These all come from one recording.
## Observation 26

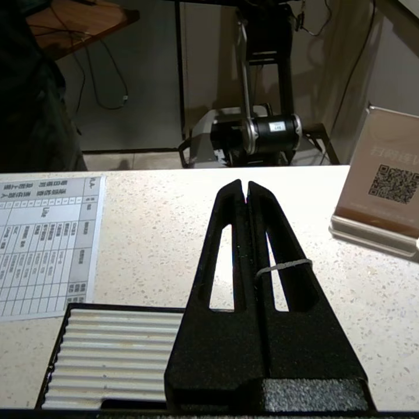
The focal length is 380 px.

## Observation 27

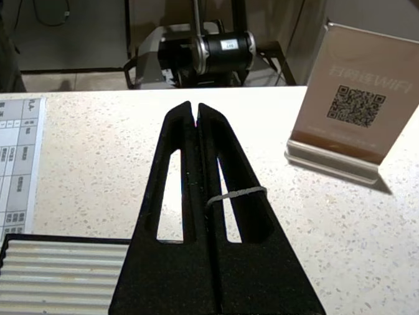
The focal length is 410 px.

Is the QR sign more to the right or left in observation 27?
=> right
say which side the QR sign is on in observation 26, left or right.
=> right
